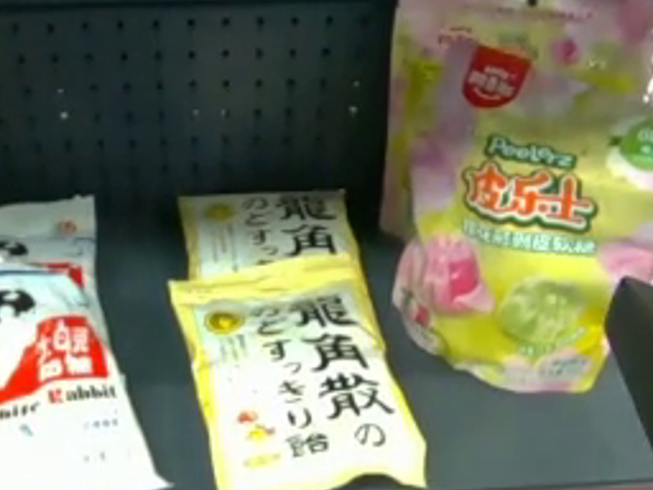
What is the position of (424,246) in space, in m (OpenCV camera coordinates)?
(0.059, 0.002, 0.540)

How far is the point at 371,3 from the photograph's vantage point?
0.581 m

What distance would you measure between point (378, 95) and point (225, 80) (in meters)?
0.109

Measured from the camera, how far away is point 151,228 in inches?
24.58

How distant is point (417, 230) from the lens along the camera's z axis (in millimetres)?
547

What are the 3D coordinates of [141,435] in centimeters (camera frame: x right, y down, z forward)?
(-10.5, 10.8, 46.6)

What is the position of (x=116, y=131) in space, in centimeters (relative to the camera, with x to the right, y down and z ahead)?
(-15.1, -8.1, 60.5)

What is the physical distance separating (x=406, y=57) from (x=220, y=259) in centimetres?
17.9

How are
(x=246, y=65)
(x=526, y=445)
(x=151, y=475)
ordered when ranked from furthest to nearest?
(x=246, y=65), (x=526, y=445), (x=151, y=475)

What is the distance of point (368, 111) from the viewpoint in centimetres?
62.8

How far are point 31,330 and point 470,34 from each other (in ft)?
1.049

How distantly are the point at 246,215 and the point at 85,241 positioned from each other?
11.8cm

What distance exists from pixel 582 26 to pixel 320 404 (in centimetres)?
28.3

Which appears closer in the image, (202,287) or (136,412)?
(136,412)

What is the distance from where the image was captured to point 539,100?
1.647ft

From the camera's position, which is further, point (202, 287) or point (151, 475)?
point (202, 287)

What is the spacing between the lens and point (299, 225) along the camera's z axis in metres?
0.615

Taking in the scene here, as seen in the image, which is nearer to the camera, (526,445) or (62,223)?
(526,445)

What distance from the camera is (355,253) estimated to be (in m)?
0.607

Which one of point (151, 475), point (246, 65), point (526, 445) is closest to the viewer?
point (151, 475)

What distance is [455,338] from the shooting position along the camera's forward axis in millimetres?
542

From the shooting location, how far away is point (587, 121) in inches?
19.28

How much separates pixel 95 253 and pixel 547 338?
0.312 meters
